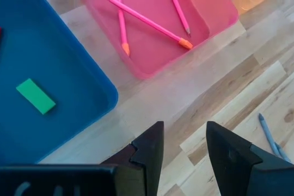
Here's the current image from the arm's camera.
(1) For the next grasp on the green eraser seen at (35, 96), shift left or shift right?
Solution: Left
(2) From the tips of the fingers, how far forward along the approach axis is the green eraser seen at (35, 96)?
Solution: Approx. 4.8 inches
